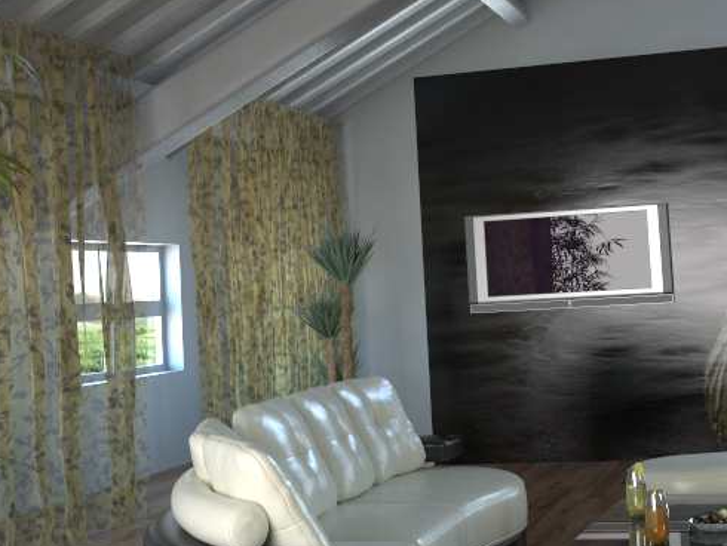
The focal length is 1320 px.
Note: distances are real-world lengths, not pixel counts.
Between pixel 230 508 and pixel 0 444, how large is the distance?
31.4 ft

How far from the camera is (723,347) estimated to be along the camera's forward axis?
8.22 meters

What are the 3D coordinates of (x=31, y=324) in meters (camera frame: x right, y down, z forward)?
(-3.26, 0.49, 13.40)

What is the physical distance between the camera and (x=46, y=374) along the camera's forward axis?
10801 mm

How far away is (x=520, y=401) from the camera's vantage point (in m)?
8.65

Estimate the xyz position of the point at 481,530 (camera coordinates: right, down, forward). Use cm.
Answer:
(44, 95, 493)

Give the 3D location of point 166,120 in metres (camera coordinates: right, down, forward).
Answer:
(-1.14, -0.89, 7.70)

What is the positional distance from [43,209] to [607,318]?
492 centimetres

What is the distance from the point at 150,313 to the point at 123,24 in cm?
288

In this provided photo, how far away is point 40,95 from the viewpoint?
10734 mm

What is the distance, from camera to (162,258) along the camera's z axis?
9967 mm

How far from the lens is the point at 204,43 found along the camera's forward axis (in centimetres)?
824

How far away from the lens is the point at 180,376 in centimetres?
985

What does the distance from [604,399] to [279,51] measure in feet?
10.1

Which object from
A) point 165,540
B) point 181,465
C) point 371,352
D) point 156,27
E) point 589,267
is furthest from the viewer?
point 371,352

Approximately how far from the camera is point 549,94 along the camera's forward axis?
857 centimetres

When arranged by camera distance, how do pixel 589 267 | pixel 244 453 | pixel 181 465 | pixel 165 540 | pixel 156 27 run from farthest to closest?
pixel 181 465, pixel 589 267, pixel 156 27, pixel 165 540, pixel 244 453

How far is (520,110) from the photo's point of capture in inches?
340

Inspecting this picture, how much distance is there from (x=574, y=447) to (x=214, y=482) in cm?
522

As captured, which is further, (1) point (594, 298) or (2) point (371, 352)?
(2) point (371, 352)

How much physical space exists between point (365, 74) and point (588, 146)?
236cm

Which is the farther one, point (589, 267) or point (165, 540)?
point (589, 267)

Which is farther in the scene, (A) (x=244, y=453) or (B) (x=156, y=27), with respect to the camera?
(B) (x=156, y=27)
